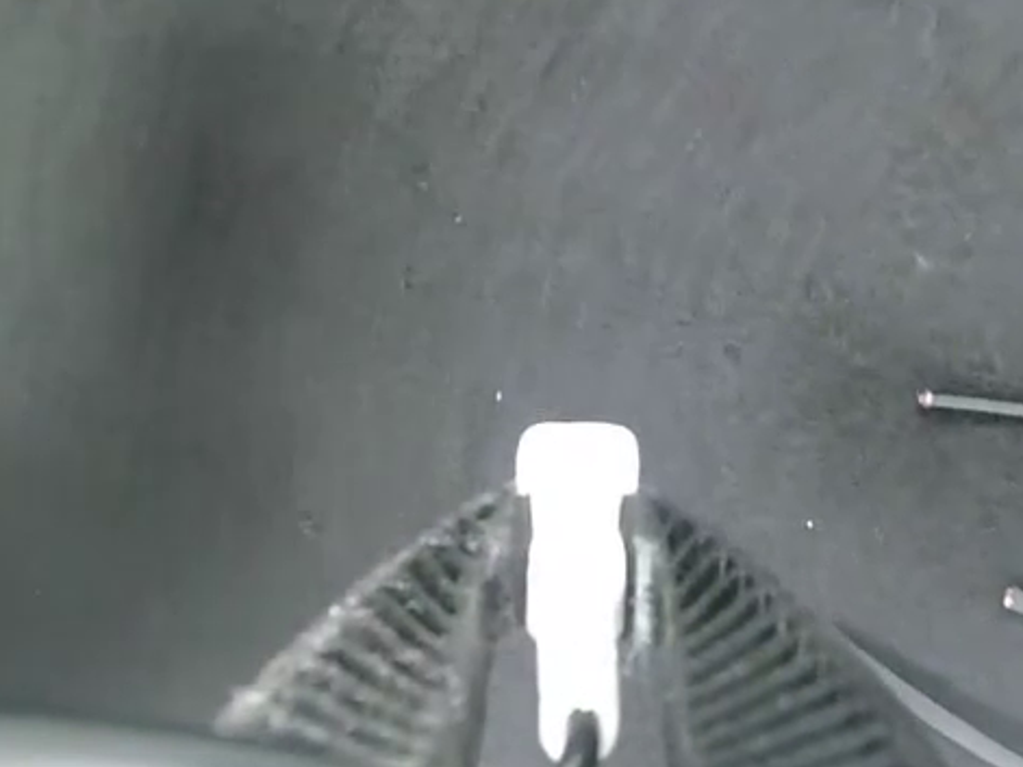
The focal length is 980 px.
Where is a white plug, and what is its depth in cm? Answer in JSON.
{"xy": [576, 470], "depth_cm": 12.7}
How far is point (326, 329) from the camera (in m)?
0.18
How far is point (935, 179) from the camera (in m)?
0.17
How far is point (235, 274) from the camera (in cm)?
17.7
